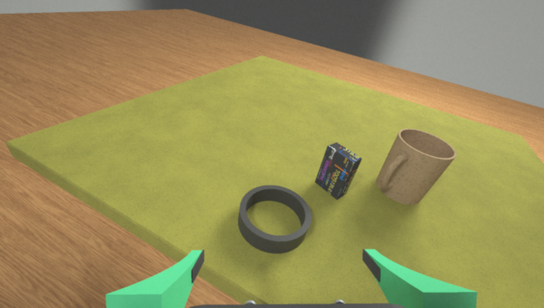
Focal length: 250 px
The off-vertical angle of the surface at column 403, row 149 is 1°.
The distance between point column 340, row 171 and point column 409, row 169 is 104 millimeters.
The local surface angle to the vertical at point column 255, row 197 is 0°.
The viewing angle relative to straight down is 55°.
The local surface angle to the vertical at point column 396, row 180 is 2°.
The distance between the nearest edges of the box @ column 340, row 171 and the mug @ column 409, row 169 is 41 millimeters.
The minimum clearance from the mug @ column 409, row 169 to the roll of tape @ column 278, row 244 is 128 millimeters.
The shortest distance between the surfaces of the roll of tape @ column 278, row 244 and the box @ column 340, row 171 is 66 millimeters.
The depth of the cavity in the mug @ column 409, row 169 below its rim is 89 millimeters.
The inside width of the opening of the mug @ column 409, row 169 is 77 millimeters.
